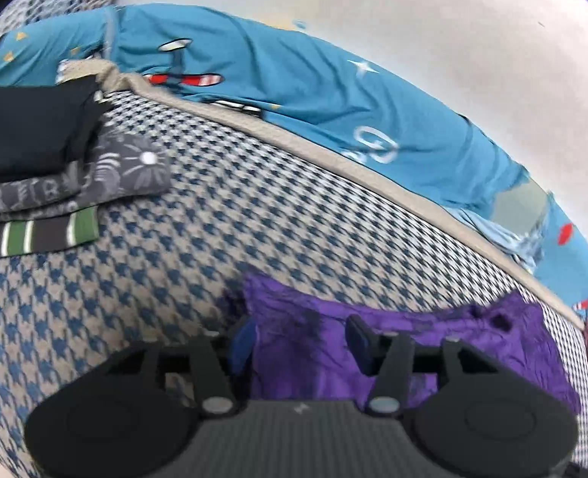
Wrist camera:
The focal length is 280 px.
### Which sits further from the lens, the purple garment at pixel (495,345) or the spot at (396,381)?
the purple garment at pixel (495,345)

### Give the 3D distance separating the houndstooth-covered bed at pixel (257,229) and the purple garment at pixel (495,345). Use inches. Spell it out.
twelve inches

### For this image, determine the depth of the houndstooth-covered bed at pixel (257,229). Use inches. Spell it out.
twelve inches

### Based on this photo, what's the distance between the spot at (94,84) and the spot at (497,352), in inches? Spell it out.
twenty-two inches

### Quick one: depth of the spot at (169,66), in inches? Spell it out.
sixteen inches

